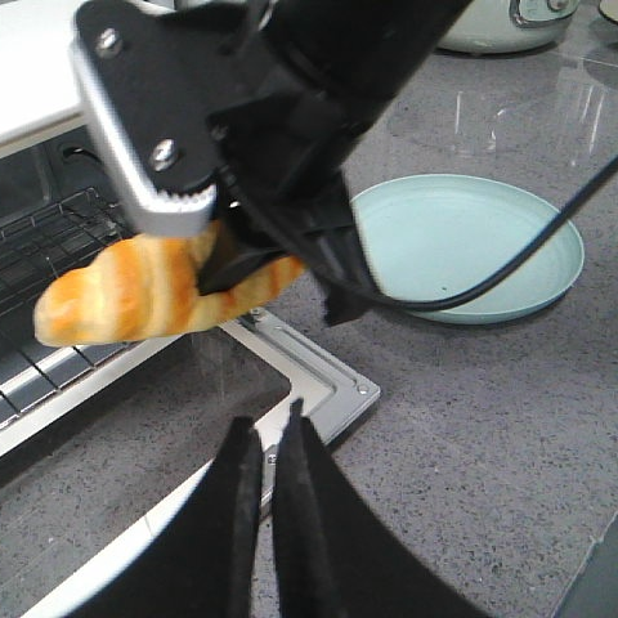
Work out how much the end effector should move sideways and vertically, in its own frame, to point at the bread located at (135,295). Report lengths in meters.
Move the gripper 0.06 m to the left and 0.04 m down.
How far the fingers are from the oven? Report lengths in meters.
About 0.33 m from the oven.
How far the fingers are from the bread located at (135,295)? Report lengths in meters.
About 0.19 m from the bread located at (135,295).
